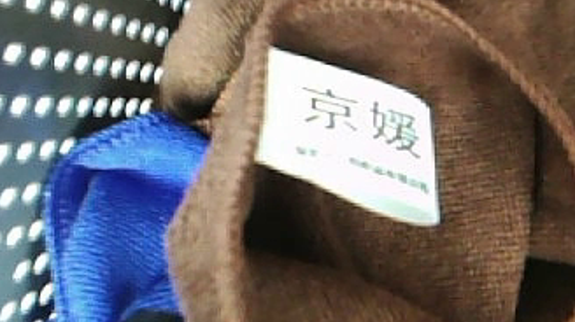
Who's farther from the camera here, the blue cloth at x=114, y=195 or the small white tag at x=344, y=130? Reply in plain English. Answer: Of the blue cloth at x=114, y=195 and the small white tag at x=344, y=130, the more remote from the camera is the blue cloth.
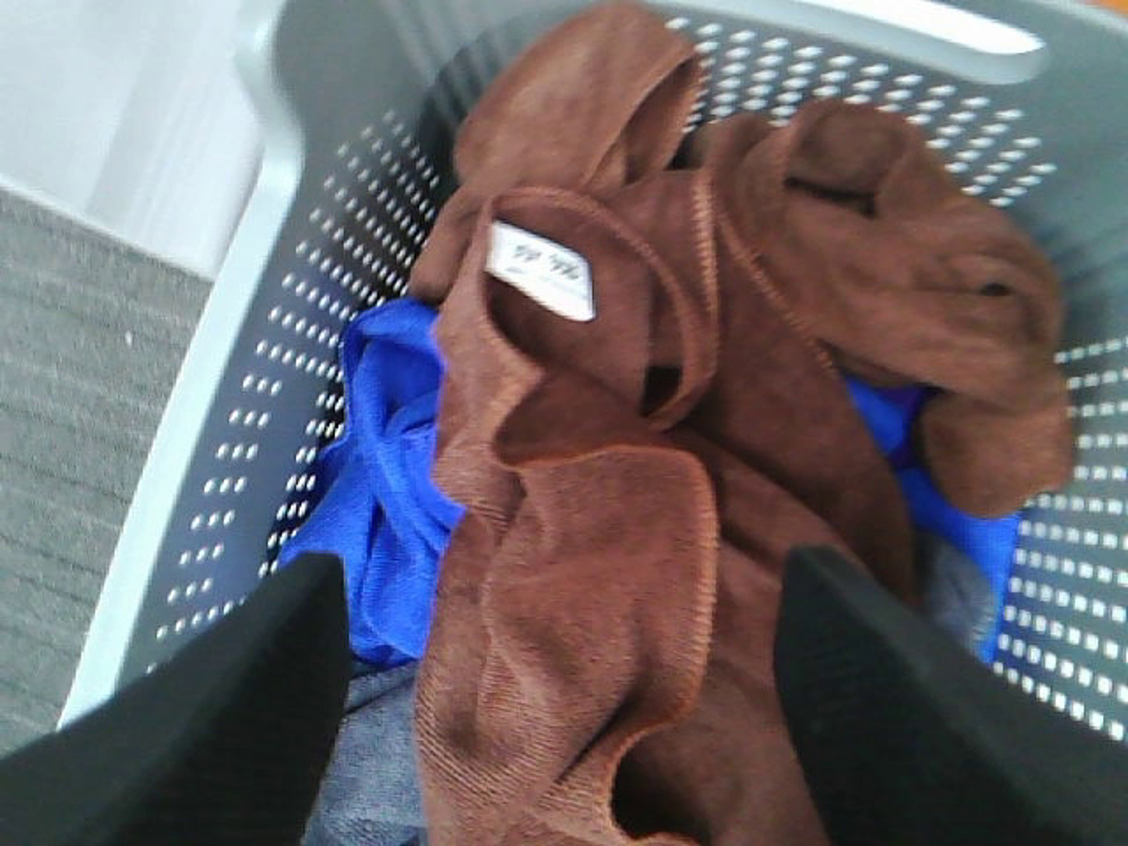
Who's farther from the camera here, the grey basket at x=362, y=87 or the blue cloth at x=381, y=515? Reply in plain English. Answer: Of the grey basket at x=362, y=87 and the blue cloth at x=381, y=515, the more remote from the camera is the blue cloth.
